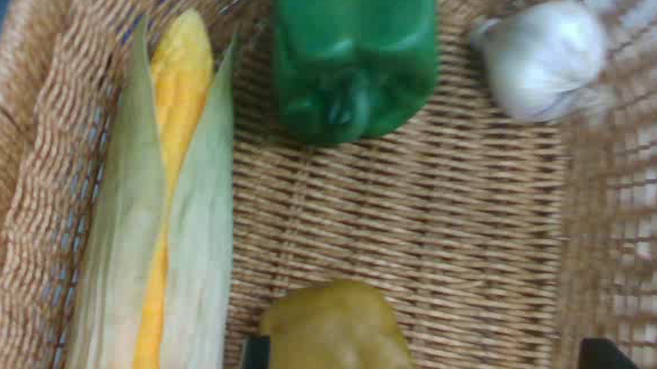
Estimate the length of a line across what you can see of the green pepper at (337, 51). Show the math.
Actual span: about 5.6 cm
Opposite edges: (274, 53), (438, 48)
Span in pixels = sqrt((438 - 274)^2 + (53 - 48)^2) = 164 px
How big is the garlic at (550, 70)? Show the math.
Actual span: about 4.5 cm
Opposite edges: (528, 8), (565, 112)
Span in pixels = sqrt((565 - 528)^2 + (112 - 8)^2) = 110 px
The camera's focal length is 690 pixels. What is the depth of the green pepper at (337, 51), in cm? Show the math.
Depth = focal length * actual span / span in pixels = 690 * 5.6 / 164 = 23.6 cm
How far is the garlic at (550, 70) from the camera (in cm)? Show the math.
Depth = focal length * actual span / span in pixels = 690 * 4.5 / 110 = 28.2 cm
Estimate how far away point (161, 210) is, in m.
0.232
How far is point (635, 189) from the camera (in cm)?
27.4
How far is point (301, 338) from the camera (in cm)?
23.2
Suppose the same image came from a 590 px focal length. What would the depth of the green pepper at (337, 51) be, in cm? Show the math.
Depth = focal length * actual span / span in pixels = 590 * 5.6 / 164 = 20.1 cm
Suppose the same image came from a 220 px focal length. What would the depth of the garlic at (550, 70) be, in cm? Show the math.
Depth = focal length * actual span / span in pixels = 220 * 4.5 / 110 = 9.0 cm
